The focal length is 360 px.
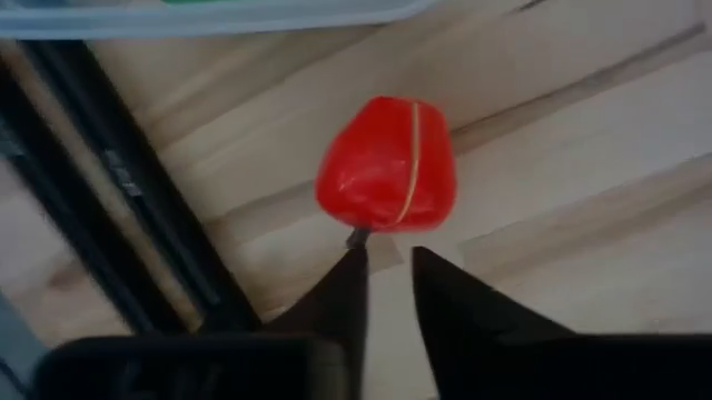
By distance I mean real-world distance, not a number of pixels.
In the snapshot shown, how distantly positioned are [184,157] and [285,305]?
0.343ft

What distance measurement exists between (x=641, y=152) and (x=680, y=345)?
16.4cm

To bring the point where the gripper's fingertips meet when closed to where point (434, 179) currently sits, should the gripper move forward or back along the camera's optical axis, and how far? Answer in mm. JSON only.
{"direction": "forward", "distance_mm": 29}

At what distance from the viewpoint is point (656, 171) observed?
6.44 inches

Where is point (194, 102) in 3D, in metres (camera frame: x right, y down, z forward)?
(-0.087, -0.053, 0.189)

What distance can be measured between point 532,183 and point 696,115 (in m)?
0.071

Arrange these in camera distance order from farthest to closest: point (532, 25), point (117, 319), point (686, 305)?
point (117, 319), point (686, 305), point (532, 25)

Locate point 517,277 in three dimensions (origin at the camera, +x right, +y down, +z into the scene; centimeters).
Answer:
(8.5, 3.9, 19.0)

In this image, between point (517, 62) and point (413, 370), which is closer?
point (517, 62)

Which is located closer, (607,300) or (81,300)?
(607,300)

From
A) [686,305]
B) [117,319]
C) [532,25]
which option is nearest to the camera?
[532,25]

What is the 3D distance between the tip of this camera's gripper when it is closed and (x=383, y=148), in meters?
0.050

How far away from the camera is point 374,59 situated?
0.553ft

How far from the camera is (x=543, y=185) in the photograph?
0.569ft

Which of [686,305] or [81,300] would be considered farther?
[81,300]

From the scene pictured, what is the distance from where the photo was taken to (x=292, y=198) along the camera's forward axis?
197 mm

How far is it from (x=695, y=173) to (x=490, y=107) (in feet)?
0.317

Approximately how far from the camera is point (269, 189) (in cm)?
19.8

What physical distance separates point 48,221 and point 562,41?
0.303m

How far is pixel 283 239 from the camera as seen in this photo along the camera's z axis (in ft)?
0.677

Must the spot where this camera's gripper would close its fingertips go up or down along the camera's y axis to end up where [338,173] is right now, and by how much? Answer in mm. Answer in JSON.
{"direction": "up", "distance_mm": 31}

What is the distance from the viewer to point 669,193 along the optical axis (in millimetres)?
165

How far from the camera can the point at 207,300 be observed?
0.203 m

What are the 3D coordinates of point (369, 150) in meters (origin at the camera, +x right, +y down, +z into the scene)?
(0.005, -0.020, 0.139)

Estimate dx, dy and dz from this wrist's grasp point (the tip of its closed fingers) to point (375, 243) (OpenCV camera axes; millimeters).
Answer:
(-1, 3, 88)

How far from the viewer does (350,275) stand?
0.272 ft

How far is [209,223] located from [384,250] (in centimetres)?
10.3
